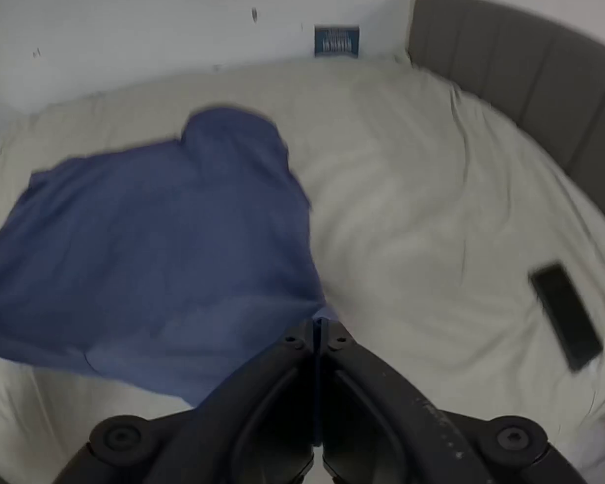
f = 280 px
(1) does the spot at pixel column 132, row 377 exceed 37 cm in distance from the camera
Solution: no
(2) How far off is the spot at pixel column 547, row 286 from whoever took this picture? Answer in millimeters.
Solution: About 270 mm from the camera.
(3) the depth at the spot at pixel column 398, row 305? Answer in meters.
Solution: Maybe 0.289 m.
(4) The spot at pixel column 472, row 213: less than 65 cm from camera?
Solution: yes
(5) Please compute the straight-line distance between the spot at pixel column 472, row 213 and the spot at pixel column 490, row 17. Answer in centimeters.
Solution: ~51.2 cm
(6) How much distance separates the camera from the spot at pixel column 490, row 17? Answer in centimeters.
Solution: 39.5 cm or so.
